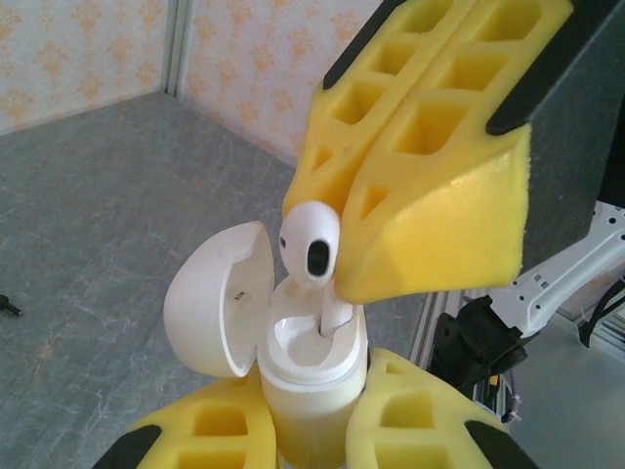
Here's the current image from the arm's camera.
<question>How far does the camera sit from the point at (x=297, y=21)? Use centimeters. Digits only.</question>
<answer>72.3</answer>
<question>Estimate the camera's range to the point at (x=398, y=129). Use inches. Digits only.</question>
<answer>2.8</answer>
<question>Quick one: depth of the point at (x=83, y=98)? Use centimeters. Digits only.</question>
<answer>71.3</answer>
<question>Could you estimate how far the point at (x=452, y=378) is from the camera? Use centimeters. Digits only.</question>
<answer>53.0</answer>
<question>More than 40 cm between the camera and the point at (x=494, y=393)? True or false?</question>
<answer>True.</answer>
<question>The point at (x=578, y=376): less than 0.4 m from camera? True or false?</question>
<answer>False.</answer>
